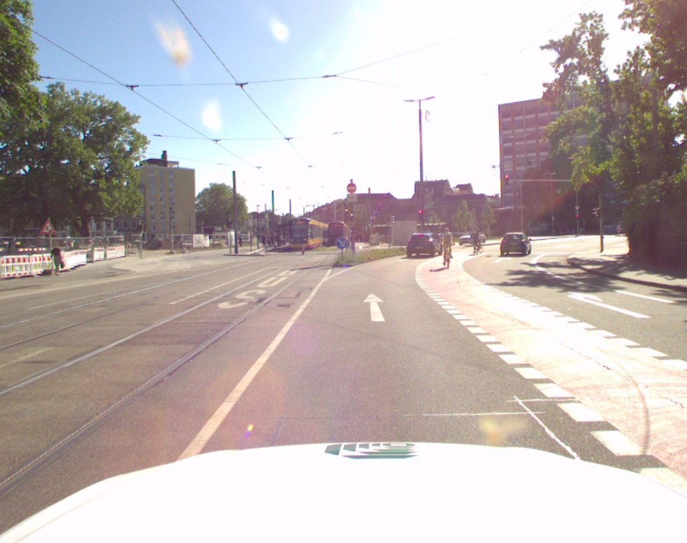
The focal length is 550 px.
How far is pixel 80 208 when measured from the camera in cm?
6931

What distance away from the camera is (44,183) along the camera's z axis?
211 feet

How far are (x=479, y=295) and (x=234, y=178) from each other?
37.9 m

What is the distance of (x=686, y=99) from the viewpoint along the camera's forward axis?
103 ft

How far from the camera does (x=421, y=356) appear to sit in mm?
7072

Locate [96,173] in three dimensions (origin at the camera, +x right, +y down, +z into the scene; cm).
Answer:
(-3141, -1241, 7095)

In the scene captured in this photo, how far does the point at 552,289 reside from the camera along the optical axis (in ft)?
49.3

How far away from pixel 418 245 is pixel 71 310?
2470cm

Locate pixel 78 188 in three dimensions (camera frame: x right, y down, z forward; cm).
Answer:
(-3087, -970, 6528)

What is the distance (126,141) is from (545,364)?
77.6 meters

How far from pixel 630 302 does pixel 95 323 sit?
10960 millimetres

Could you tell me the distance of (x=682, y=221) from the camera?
19.8 meters

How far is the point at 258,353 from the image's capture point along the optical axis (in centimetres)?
731

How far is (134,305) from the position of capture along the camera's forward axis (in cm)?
1352

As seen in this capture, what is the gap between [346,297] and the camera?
13712 millimetres

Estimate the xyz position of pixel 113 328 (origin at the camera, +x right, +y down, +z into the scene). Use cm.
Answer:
(-389, 94, 962)

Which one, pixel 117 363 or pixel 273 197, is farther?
pixel 273 197

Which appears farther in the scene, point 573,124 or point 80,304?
point 573,124

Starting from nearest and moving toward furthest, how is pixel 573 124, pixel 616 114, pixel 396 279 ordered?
pixel 396 279 → pixel 616 114 → pixel 573 124

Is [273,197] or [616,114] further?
[273,197]

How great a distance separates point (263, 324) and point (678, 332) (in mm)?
6632

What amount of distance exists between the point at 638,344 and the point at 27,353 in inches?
330

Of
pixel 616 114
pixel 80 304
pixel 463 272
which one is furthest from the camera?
pixel 616 114
